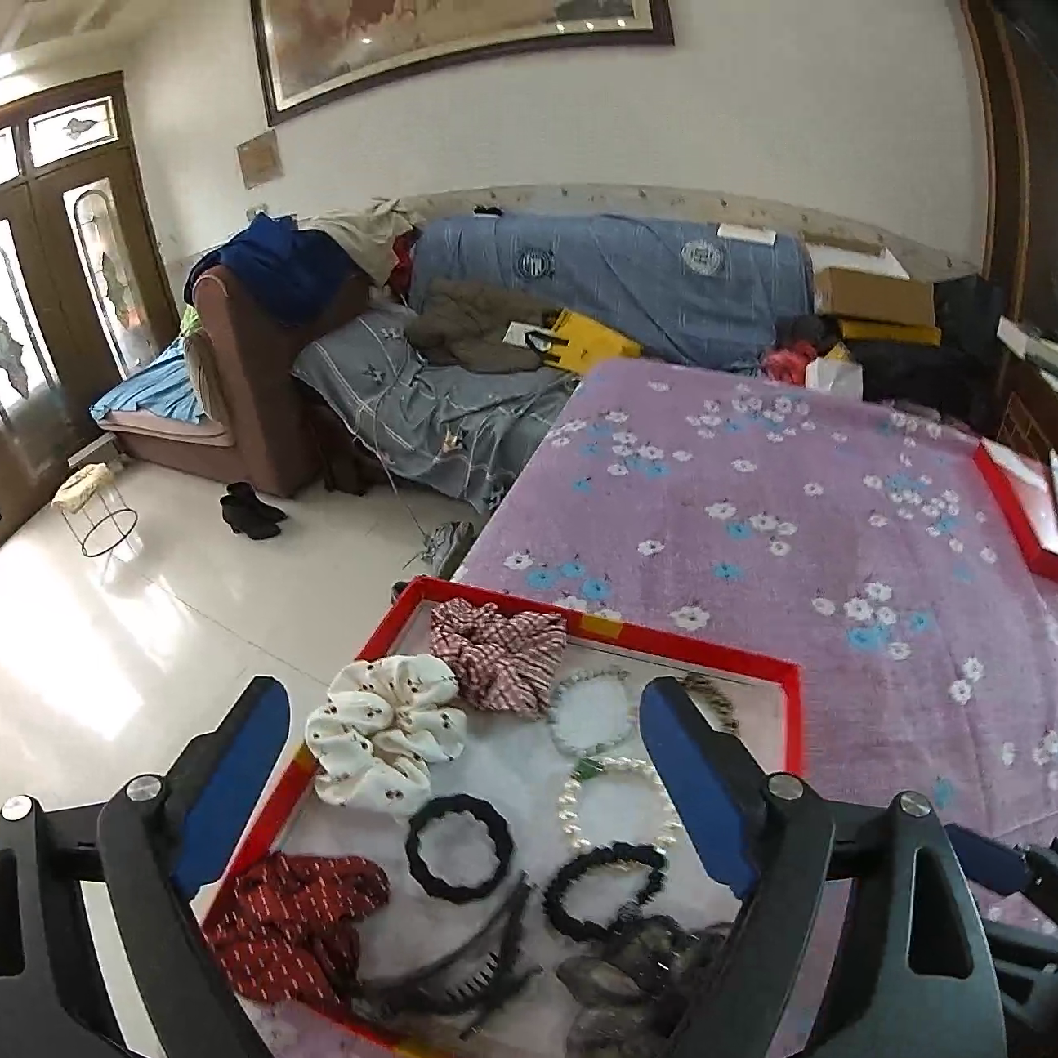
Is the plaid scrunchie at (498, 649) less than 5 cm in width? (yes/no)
no

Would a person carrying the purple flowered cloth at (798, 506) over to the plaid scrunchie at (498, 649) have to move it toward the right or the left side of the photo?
left

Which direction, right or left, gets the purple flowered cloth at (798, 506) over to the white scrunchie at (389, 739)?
left

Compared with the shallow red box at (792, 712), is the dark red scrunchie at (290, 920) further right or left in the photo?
left

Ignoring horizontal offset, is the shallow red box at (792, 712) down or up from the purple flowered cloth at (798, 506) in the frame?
down

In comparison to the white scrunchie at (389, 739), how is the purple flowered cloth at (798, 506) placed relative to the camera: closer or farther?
farther

